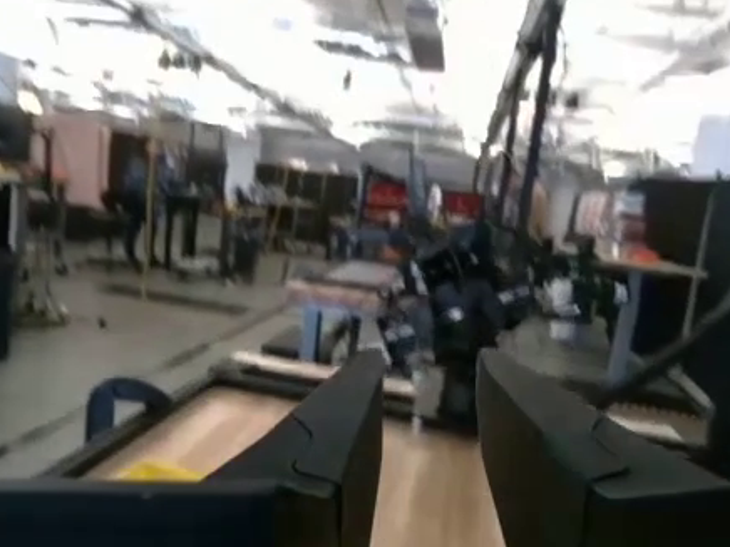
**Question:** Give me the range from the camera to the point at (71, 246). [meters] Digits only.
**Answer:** 5.636

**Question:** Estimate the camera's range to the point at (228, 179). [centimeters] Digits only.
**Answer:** 576.8

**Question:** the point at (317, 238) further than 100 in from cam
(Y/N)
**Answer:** Y

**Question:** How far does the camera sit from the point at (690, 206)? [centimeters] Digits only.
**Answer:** 423.2

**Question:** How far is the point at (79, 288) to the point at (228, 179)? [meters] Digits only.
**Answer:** 1.789

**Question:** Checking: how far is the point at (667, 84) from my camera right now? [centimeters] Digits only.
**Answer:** 469.7

